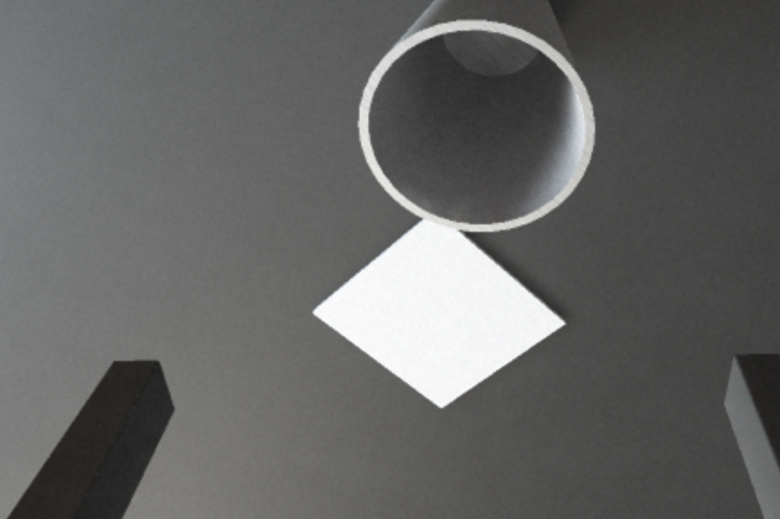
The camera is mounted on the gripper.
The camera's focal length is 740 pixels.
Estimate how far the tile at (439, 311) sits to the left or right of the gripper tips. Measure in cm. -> 2 centimetres to the left
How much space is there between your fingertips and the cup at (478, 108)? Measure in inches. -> 7 inches
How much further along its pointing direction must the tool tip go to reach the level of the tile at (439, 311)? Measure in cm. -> 22 centimetres
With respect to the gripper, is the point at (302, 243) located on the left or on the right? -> Left
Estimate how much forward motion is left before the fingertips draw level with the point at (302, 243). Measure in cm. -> 23 centimetres
